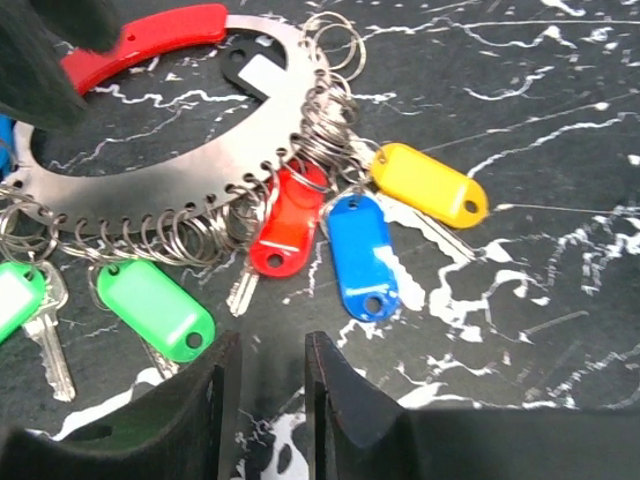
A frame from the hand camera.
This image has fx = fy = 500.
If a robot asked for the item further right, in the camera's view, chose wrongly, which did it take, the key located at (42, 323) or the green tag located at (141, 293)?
The key
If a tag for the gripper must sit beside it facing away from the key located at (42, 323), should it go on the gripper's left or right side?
Right
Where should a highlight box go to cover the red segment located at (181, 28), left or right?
Left
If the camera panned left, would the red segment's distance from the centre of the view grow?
No
